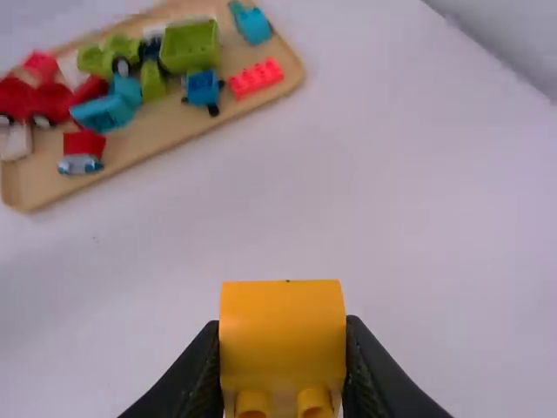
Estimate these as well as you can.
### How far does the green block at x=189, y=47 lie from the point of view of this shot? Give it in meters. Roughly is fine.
That's 0.42 meters.

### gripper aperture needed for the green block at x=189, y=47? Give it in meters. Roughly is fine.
I'd put it at 0.07 meters.

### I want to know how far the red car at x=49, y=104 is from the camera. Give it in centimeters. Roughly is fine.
It's about 42 centimeters away.

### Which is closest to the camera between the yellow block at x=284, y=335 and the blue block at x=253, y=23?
The yellow block.

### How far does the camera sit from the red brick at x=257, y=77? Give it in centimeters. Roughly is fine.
The depth is 41 centimeters.

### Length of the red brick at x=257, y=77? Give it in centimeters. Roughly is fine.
It comes to about 7 centimeters.

